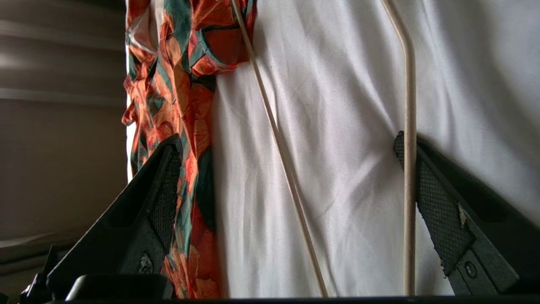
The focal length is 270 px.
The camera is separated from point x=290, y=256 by 18.8cm.
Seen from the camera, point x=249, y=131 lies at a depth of 23.2cm.
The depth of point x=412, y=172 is 9.9cm.
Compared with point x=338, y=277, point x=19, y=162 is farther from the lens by 107.4cm.
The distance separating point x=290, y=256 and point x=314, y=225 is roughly 3.7cm.
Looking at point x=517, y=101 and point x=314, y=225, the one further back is point x=314, y=225.
